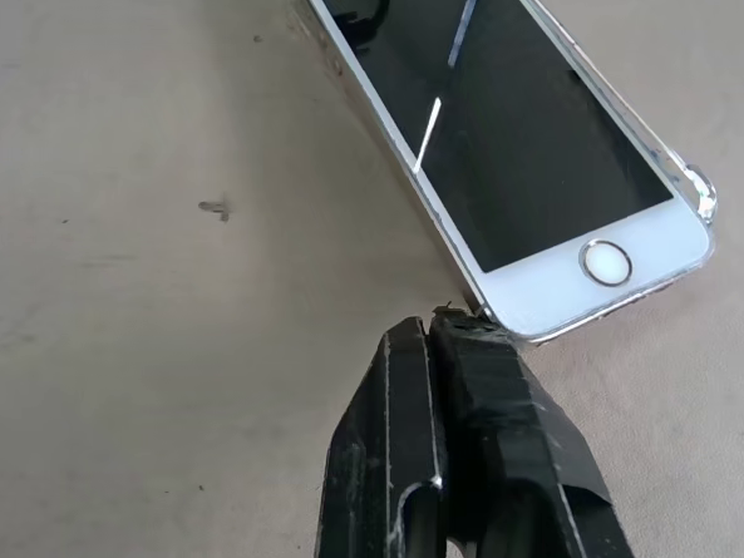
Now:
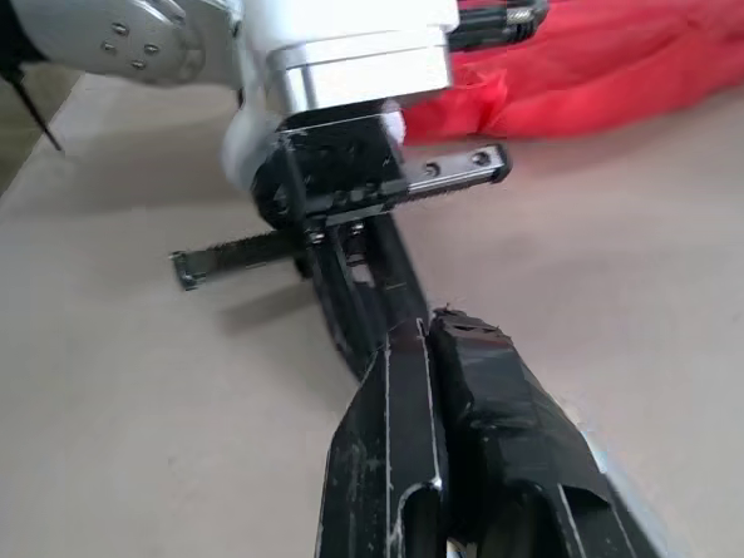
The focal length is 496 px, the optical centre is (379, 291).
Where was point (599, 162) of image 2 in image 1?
out of view
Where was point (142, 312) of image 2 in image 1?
out of view
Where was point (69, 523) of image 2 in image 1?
out of view
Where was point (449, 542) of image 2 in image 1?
on the gripper
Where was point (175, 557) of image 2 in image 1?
[17, 67]
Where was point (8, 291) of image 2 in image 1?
out of view
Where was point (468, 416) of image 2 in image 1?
on the gripper
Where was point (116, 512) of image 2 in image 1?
out of view
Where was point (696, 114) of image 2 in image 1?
out of view
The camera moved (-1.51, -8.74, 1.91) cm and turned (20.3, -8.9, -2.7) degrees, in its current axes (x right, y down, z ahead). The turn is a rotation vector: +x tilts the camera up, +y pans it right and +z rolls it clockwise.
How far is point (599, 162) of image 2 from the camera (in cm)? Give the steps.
In image 1: out of view, so can't triangulate
Depth by eye: about 22.3 cm
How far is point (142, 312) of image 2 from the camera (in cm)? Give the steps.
In image 1: out of view, so can't triangulate
Depth by eye: about 19.3 cm
